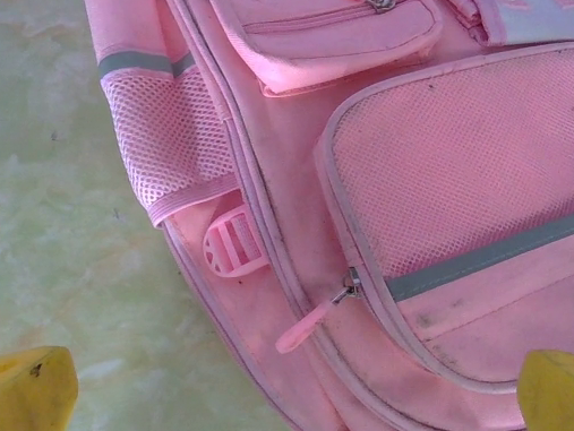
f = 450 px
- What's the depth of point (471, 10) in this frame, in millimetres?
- 237 mm
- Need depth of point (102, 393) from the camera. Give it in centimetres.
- 24.7 cm
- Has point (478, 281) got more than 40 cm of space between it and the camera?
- no
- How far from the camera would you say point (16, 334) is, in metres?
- 0.243 m
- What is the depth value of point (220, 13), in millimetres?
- 219 mm
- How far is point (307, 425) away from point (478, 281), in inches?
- 4.2 in
